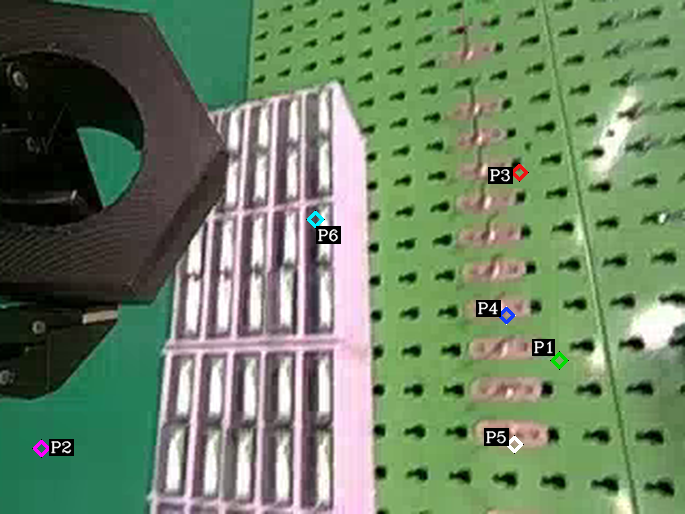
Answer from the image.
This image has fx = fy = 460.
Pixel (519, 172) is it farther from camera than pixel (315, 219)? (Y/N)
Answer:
Y.
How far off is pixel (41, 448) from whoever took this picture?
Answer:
Approx. 0.380 m.
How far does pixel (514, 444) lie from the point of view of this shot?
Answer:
Approx. 0.549 m.
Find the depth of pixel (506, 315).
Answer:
Approx. 0.597 m.
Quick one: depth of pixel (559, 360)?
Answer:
Approx. 0.565 m.
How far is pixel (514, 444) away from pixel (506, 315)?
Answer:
Approx. 0.151 m.
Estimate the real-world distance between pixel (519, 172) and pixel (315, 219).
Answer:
Approx. 0.298 m.
